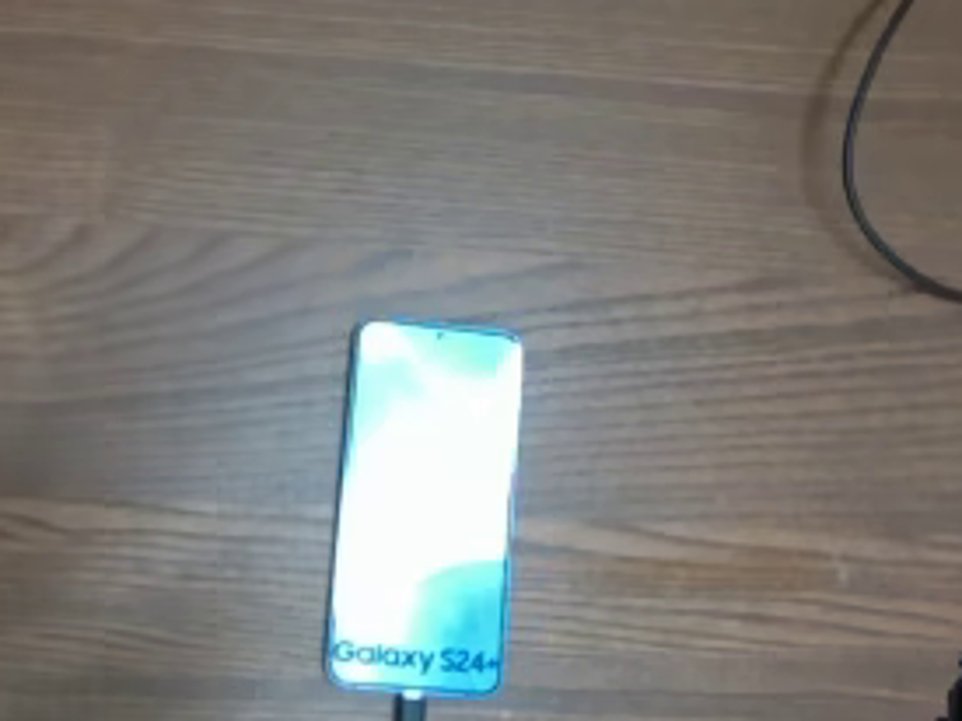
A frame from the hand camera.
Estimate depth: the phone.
approx. 49.5 cm

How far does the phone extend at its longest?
approx. 15.6 cm

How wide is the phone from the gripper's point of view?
approx. 7.5 cm

